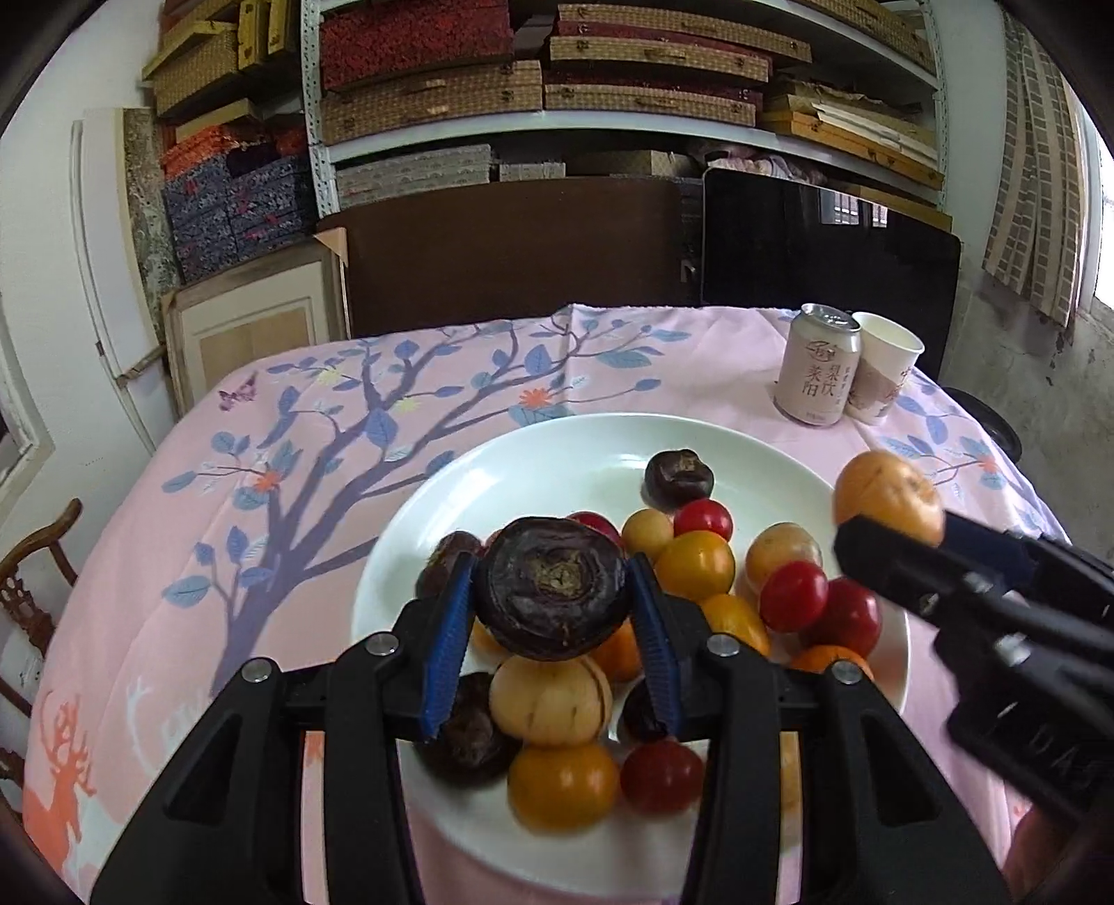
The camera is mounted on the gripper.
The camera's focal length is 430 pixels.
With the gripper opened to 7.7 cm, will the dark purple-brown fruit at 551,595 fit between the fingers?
yes
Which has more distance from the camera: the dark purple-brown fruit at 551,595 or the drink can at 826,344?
drink can
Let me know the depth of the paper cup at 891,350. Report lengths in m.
0.252
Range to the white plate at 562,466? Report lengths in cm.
25.4
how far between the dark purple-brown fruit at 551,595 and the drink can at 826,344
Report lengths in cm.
28.8
